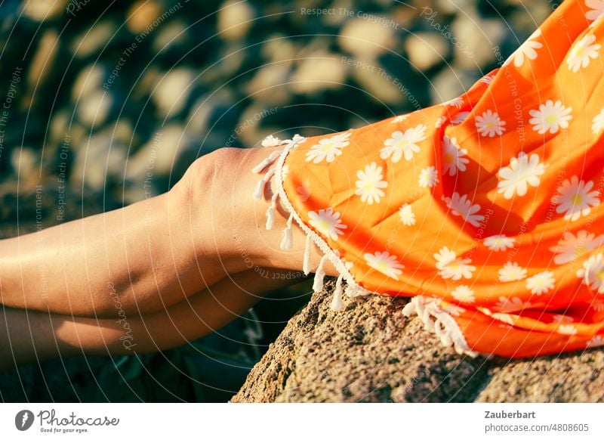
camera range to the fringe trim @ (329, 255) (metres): 1.34
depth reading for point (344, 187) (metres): 1.33
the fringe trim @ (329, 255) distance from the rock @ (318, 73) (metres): 0.70
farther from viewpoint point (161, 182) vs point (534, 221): point (161, 182)
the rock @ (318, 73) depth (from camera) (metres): 1.98
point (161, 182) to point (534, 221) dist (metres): 0.91
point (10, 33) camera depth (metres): 2.16
